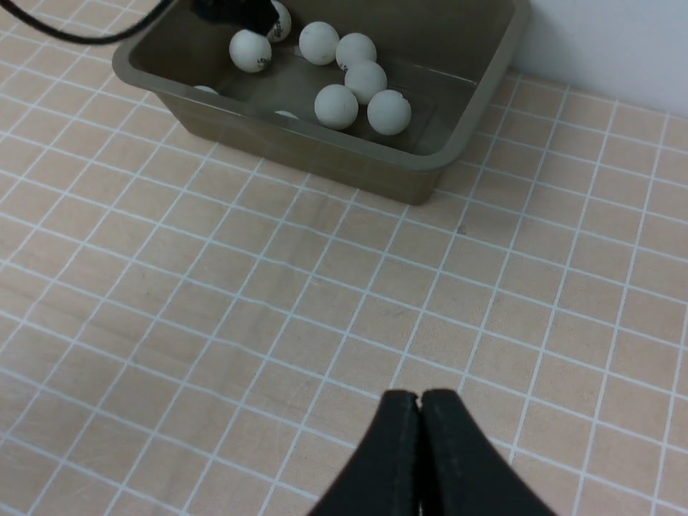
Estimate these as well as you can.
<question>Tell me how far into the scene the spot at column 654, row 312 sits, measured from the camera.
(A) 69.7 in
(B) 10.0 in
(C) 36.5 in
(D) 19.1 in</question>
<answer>(D)</answer>
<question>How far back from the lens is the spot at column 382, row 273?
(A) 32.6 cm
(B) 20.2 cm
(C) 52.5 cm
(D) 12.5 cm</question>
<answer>(C)</answer>
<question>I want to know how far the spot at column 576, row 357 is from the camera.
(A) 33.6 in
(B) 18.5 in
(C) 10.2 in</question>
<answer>(B)</answer>
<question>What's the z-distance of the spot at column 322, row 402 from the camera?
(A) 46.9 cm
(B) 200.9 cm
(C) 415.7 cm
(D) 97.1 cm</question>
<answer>(A)</answer>
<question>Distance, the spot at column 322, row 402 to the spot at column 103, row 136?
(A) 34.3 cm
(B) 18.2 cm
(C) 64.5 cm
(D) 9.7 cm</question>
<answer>(A)</answer>
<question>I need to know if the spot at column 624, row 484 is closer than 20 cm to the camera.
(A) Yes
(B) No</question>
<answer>(B)</answer>
